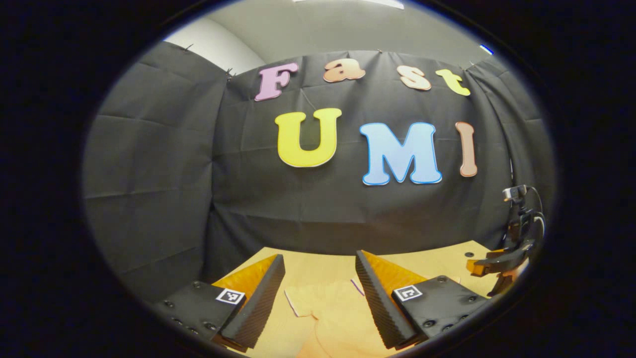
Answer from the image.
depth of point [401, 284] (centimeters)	7.3
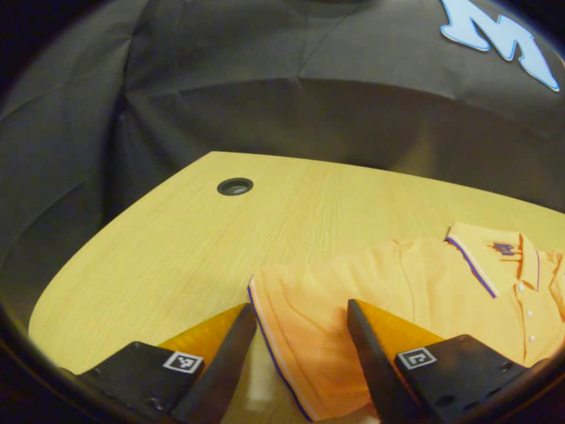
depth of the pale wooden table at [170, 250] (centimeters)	21.7
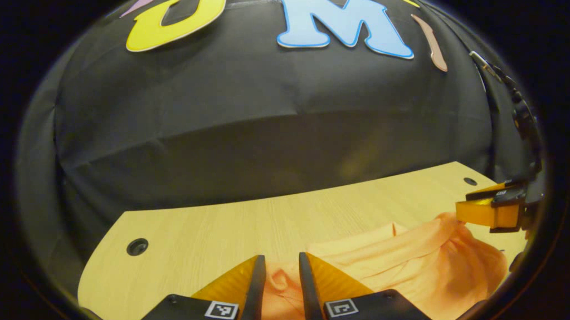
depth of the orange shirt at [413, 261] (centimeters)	16.0
